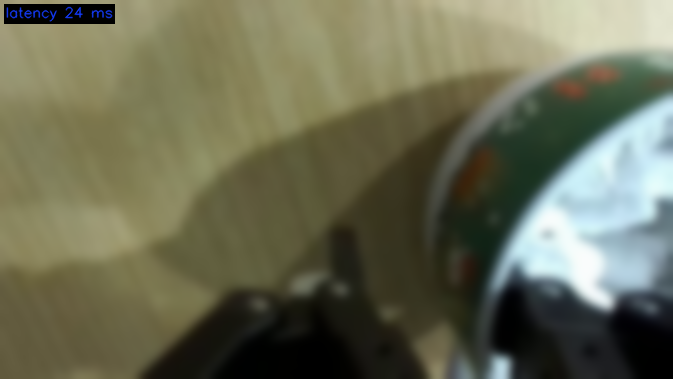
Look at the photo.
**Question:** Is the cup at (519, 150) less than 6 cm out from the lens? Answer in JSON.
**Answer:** {"estimate": false}

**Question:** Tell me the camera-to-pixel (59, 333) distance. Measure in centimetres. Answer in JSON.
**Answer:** {"estimate_cm": 21.3}

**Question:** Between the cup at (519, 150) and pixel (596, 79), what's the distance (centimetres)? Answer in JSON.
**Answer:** {"estimate_cm": 2.6}

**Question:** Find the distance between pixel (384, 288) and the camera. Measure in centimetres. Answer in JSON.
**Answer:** {"estimate_cm": 22.3}

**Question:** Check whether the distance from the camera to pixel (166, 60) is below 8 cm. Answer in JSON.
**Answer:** {"estimate": false}

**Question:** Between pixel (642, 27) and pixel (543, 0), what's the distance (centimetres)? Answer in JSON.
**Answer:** {"estimate_cm": 3.8}

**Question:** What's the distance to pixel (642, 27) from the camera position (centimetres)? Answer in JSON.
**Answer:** {"estimate_cm": 19.8}

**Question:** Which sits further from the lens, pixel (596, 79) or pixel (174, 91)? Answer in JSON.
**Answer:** {"estimate": "pixel (174, 91)"}

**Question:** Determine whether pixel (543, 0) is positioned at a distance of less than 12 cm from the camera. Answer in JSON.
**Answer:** {"estimate": false}

